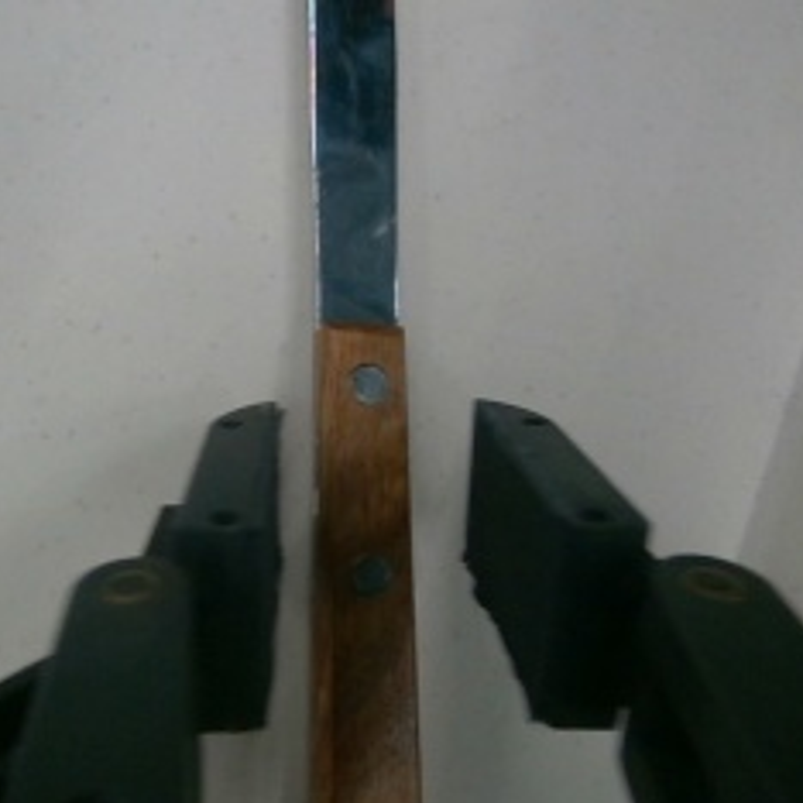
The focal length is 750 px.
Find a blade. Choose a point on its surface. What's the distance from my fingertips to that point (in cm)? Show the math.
Where the fingertips would meet: at (379, 461), depth ≈ 11.4 cm
Blade: at (358, 169), depth ≈ 12.6 cm
Forward = object depth − fingertip depth = 12.6 − 11.4 = 1.2 cm
Right of the fingertips ≈ -0.2 cm
Down from the fingertips ≈ -4.9 cm
Total distance = √(forward² + right² + down²) = √(1.2² + (-0.2)² + (-4.9)²) = 5.0 cm
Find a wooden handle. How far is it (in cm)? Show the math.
Pixel: (362, 643)
Edge pixels: (317, 574), (410, 574)
Size in pixels = 410 − 317 = 93 px
True size ≈ 1.2 cm
Distance from the camera = focal length × true size / size in pixels = 750 × 1.2 / 93 = 9.7 cm
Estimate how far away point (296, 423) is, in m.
0.102
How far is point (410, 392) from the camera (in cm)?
10.8
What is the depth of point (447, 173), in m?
0.131
